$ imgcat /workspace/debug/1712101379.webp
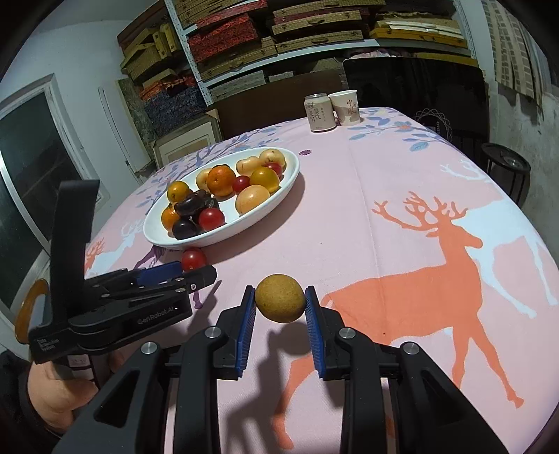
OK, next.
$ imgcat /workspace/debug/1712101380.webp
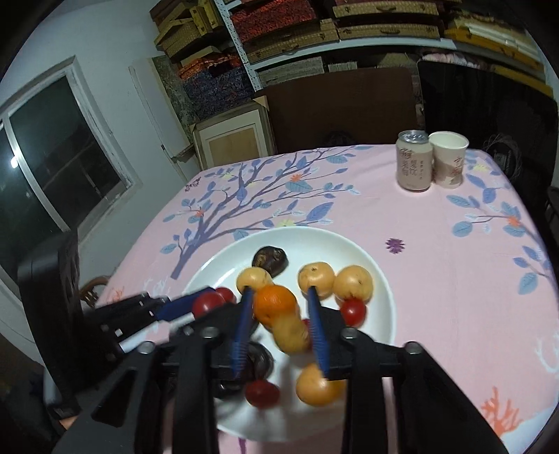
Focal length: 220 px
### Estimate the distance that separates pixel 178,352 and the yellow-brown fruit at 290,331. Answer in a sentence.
A straight line from pixel 178,352 to the yellow-brown fruit at 290,331 would be 10.9 cm long.

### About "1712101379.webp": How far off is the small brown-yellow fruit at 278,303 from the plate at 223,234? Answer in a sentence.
As the crow flies, the plate at 223,234 to the small brown-yellow fruit at 278,303 is 12.6 cm.

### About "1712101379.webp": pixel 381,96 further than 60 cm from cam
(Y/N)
Y.

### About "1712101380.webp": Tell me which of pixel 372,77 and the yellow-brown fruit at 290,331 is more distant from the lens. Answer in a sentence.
Ranking pixel 372,77 and the yellow-brown fruit at 290,331 by depth, the farther comes out as pixel 372,77.

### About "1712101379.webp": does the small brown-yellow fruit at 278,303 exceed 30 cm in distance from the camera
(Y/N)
N.

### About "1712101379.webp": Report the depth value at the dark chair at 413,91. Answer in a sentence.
The dark chair at 413,91 is at a depth of 83.8 cm.

